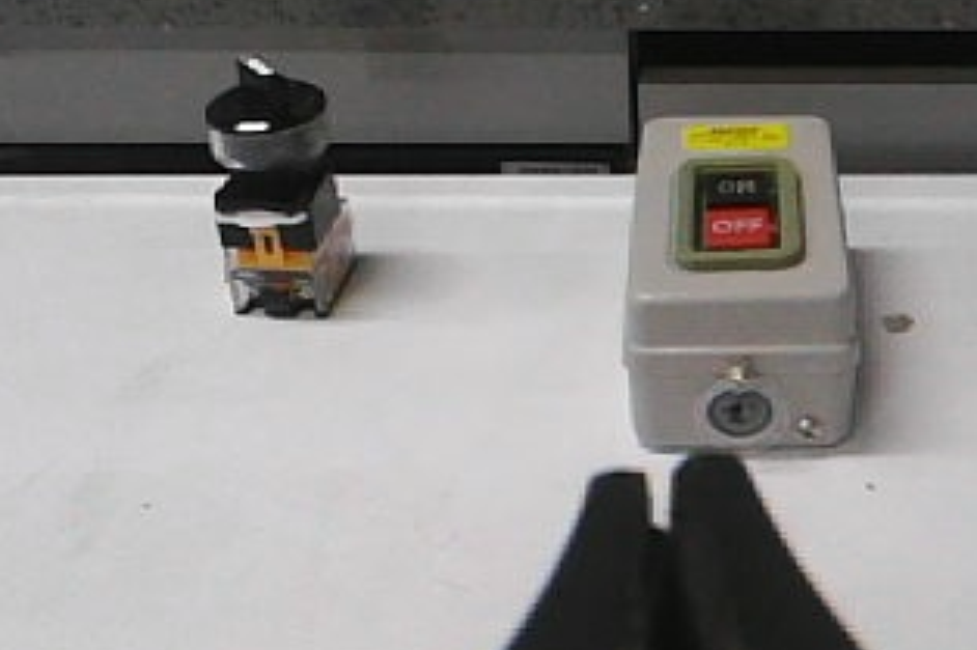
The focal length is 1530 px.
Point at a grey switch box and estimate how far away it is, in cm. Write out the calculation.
Position in the image: (742, 284)
Endpoints: (630, 284), (854, 284)
Span in the image = 854 - 630 = 224 px
Physical span ≈ 5.6 cm
Distance from the camera = focal length · physical span / span in the image = 1530 · 5.6 / 224 = 38.2 cm
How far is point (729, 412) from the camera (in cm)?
38.8
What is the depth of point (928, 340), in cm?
44.2
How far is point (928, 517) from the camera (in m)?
0.376
